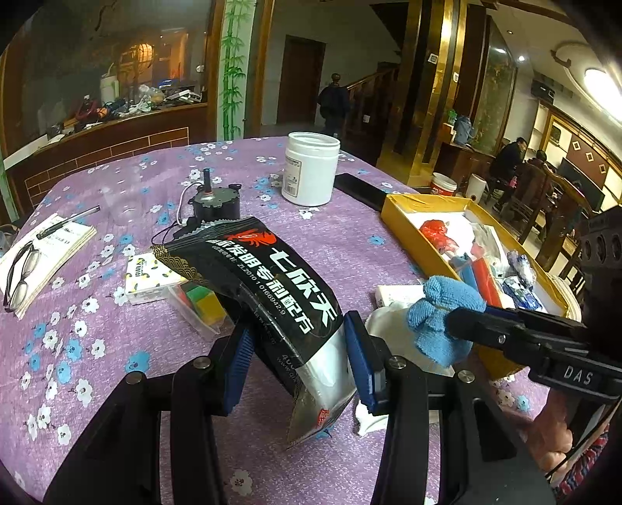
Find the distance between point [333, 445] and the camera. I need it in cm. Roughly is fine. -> Around 13 cm.
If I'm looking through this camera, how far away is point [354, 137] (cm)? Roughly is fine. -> It's 310 cm away.
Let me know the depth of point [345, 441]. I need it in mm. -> It's 132 mm away.
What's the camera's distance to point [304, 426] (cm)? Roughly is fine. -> Roughly 9 cm.
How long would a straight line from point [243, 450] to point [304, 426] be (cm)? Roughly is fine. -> Looks like 8 cm.
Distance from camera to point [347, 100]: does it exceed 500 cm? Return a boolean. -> false
